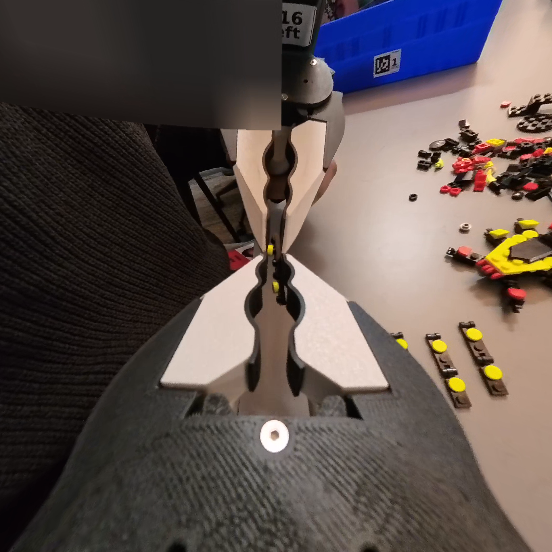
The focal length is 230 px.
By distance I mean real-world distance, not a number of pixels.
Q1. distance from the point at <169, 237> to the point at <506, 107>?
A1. 421 mm.

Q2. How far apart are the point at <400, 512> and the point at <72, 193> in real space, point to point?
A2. 222 mm.

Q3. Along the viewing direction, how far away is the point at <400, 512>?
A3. 40 mm.

